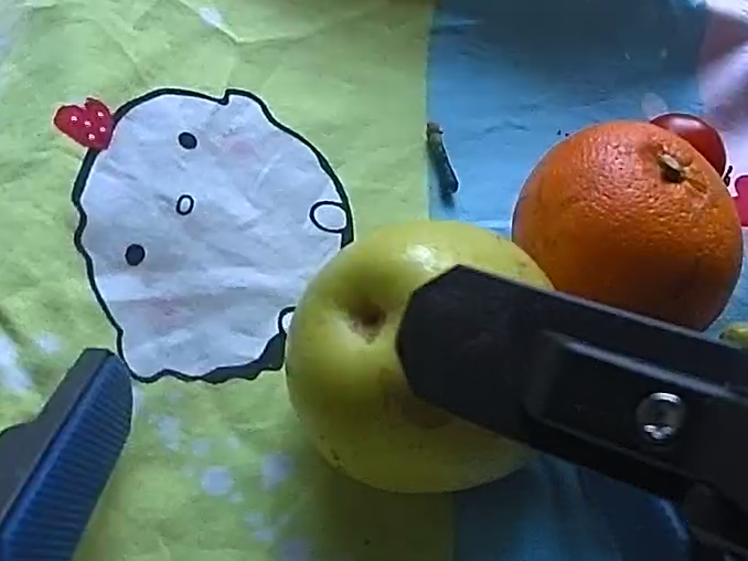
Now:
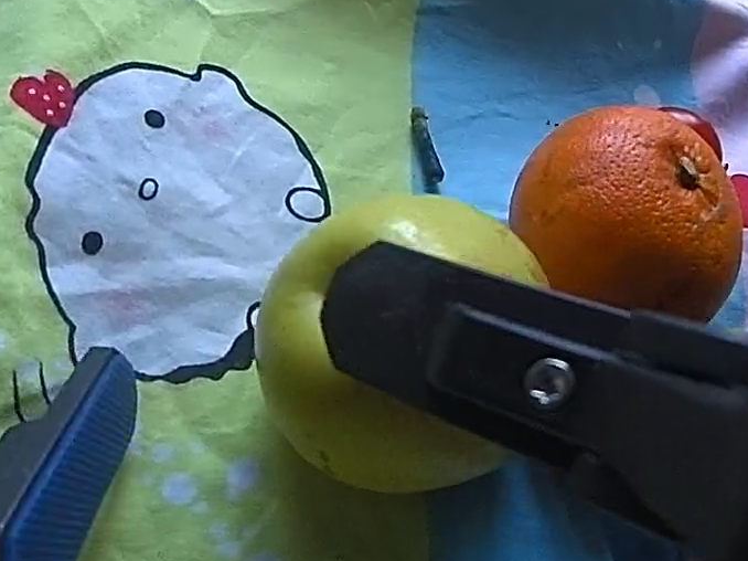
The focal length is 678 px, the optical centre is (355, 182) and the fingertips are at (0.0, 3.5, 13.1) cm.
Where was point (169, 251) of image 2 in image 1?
[204, 261]
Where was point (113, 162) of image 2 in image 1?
[151, 181]
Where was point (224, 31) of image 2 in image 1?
[248, 57]
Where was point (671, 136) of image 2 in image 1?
[676, 145]
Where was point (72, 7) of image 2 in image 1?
[106, 39]
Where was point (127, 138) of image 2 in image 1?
[163, 158]
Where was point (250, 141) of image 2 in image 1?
[276, 159]
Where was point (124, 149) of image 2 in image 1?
[160, 169]
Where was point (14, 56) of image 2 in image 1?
[56, 86]
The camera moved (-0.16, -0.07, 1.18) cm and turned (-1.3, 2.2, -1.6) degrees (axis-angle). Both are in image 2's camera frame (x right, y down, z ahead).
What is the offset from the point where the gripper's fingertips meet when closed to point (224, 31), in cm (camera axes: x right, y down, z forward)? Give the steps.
Same point in image 1: (248, 57)
Lens distortion: small
With the camera's turn undone = (248, 57) rotated by (1.3, -2.2, 1.6) degrees = (224, 37)
Disparity in y = 37 - 31 = 6 px, too small to triangulate
Estimated depth ≈ 16.5 cm
Right of the camera ≈ -3.3 cm
Down from the camera ≈ -3.8 cm
From the fingertips = (right, down, depth) - fingertips = (-3.3, -3.8, 16.5) - (0.0, 3.5, 13.1) = (-3.3, -7.3, 3.4) cm
Between the fingers? no
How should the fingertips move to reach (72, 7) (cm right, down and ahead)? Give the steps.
Same point in image 1: (106, 39)
Lens distortion: too large to triangulate
Estimated depth ≈ 13.1 cm
Right of the camera ≈ -6.0 cm
Down from the camera ≈ -3.7 cm
From the fingertips = (right, down, depth) - fingertips = (-6.0, -3.7, 13.1) - (0.0, 3.5, 13.1) = (-6.0, -7.2, 0.0) cm
Between the fingers? no
